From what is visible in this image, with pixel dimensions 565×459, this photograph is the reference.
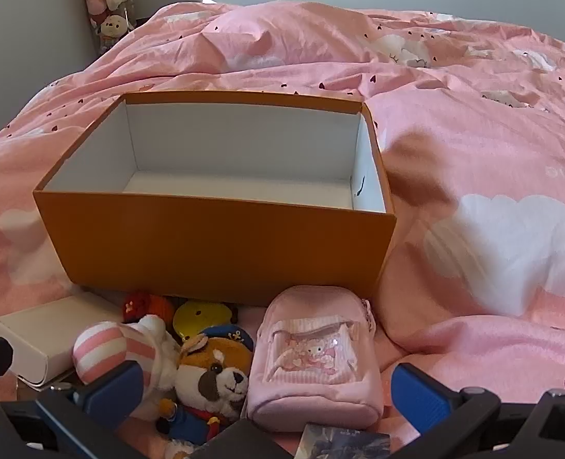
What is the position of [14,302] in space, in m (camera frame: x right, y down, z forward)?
(-0.267, 0.065, 0.315)

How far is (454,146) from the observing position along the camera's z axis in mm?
402

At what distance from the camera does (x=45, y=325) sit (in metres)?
0.25

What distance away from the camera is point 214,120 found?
0.47 metres

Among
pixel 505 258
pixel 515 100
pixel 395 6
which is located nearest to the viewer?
pixel 505 258

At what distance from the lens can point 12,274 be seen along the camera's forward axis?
13.12 inches

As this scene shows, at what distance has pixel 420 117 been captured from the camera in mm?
451

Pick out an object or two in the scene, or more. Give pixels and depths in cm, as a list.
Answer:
- open orange box (218, 245): 30.8 cm
- quilt (507, 157): 34.9 cm
- card pack (342, 444): 21.9 cm

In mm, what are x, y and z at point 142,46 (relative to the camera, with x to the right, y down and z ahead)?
(-370, -510, 925)

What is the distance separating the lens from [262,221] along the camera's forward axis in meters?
0.29

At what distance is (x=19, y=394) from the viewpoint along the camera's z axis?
0.684 ft

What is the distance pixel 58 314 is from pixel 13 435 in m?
0.27

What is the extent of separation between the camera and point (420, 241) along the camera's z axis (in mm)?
345

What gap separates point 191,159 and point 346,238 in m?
0.29

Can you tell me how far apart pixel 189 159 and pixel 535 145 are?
0.43 m

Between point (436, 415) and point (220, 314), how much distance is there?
282 mm

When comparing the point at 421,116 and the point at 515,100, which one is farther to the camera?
the point at 515,100

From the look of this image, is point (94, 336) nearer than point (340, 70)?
Yes
